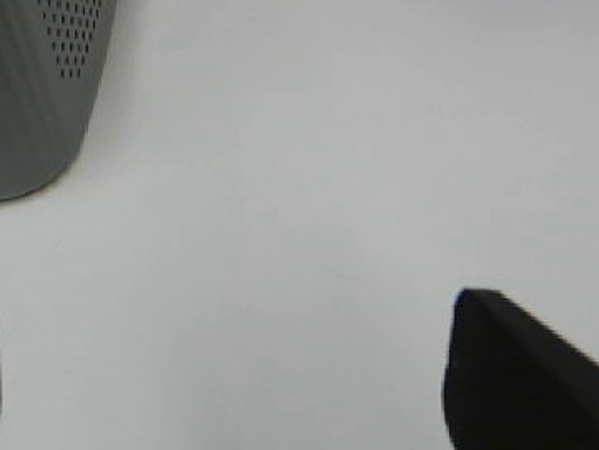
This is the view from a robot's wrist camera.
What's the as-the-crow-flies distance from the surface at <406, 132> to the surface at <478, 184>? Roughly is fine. 5 cm
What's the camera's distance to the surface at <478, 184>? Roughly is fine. 45 cm
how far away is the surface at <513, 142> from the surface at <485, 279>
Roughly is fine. 9 cm
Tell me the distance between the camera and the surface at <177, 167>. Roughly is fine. 46 cm
